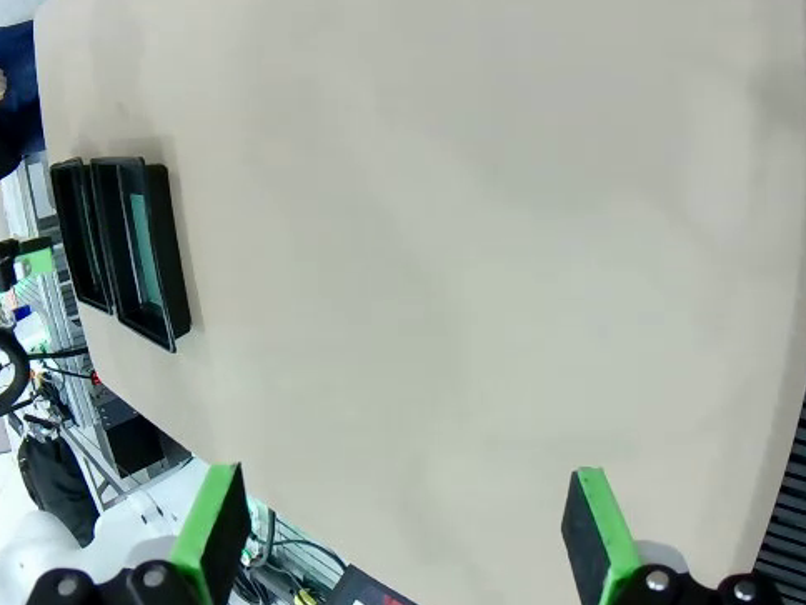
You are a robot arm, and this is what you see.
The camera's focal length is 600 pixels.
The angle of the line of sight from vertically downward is 47 deg.
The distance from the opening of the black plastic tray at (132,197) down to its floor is 2.5 centimetres.
